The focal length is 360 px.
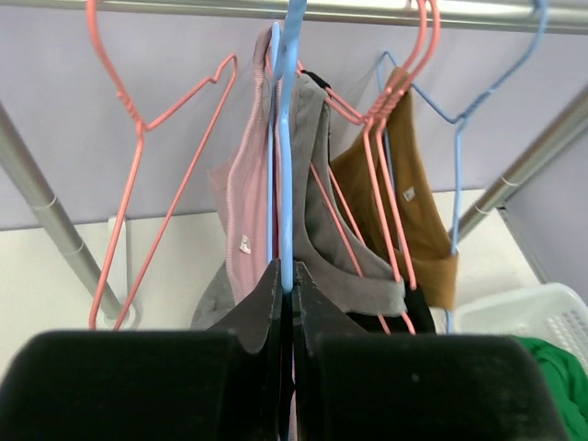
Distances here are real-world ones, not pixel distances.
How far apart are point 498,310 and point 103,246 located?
699 millimetres

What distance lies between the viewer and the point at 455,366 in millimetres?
32

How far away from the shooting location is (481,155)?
29.90 inches

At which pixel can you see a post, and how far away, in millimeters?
(55, 225), 313 millimeters

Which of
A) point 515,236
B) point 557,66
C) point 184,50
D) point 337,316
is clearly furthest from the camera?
point 515,236

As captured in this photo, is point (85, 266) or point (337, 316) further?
point (85, 266)

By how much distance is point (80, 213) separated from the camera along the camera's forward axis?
62.5 centimetres

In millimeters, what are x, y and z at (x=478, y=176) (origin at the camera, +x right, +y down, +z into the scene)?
(429, -110, 835)

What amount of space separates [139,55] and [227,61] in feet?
0.33

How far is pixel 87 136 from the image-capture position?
0.49m

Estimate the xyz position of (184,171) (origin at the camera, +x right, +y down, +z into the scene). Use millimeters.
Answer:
(-184, -87, 592)

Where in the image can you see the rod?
[367, 11]

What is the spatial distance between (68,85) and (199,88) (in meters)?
0.15

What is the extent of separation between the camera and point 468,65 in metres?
0.53

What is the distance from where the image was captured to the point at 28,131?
1.509ft

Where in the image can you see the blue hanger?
[287, 138]

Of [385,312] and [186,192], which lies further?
[186,192]

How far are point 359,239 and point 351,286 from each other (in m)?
0.05

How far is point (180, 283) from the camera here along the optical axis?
0.62 meters

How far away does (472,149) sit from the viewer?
28.75 inches
